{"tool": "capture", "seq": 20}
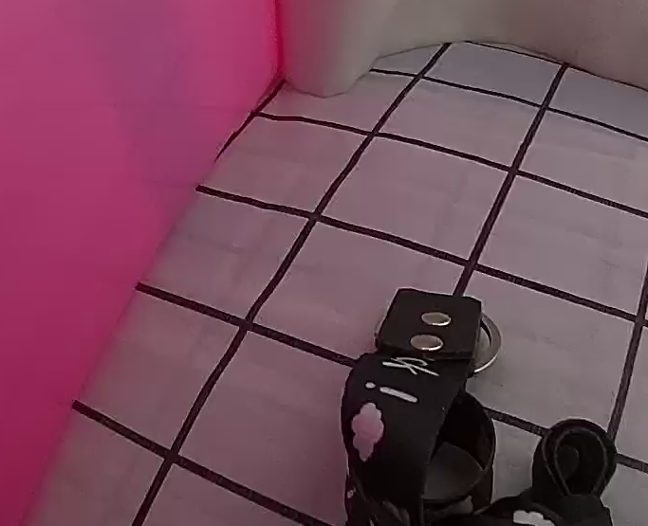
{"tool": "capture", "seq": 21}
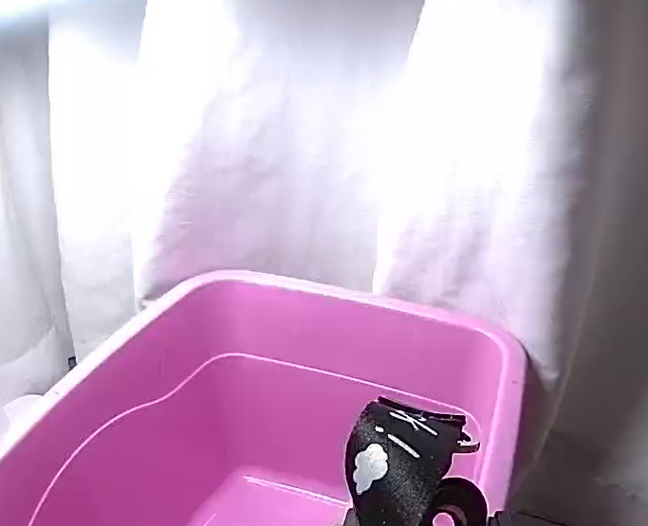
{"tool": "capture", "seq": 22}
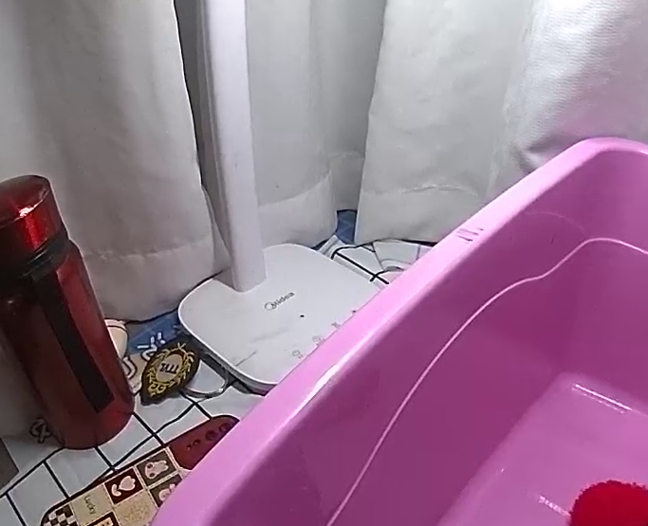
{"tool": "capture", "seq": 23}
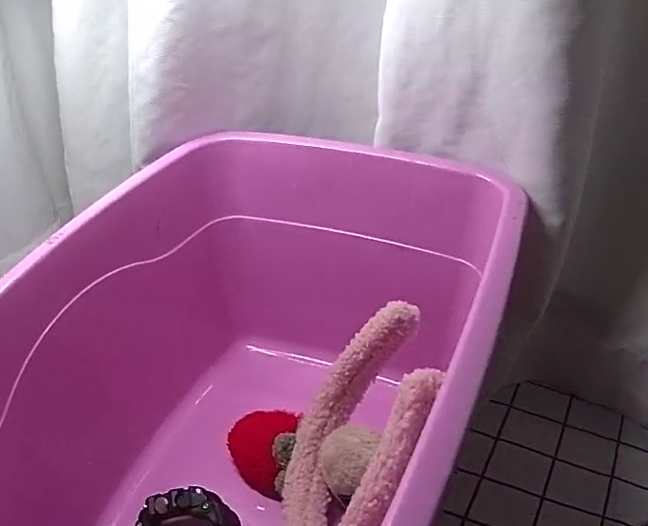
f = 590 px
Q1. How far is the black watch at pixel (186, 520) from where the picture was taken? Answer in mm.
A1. I'd estimate 318 mm.

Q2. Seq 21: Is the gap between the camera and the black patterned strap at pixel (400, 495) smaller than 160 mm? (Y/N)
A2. Y

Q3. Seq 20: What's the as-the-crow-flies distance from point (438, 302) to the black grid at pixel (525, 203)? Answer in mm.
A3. The distance is about 50 mm.

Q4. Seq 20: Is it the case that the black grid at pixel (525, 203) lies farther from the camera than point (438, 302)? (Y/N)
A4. Y

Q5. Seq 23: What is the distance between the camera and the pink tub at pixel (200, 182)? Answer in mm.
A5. Around 428 mm.

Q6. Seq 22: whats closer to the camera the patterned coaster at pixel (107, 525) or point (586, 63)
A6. The closer one is point (586, 63).

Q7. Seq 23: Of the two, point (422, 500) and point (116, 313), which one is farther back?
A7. That's point (116, 313).

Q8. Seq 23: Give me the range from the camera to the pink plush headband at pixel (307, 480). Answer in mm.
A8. The camera is 350 mm from the pink plush headband at pixel (307, 480).

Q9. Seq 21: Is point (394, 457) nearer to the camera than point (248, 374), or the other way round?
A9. Point (394, 457) is closer to the camera.

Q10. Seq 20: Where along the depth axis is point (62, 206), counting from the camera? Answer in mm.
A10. 121 mm, roughly.

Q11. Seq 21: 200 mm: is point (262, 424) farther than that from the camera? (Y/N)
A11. Y

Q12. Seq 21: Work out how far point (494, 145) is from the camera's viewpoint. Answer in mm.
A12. The depth is 309 mm.

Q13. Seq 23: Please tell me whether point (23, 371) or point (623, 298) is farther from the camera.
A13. Point (623, 298) is further.

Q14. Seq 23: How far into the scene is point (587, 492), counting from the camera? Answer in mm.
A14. Point (587, 492) sits about 364 mm away.

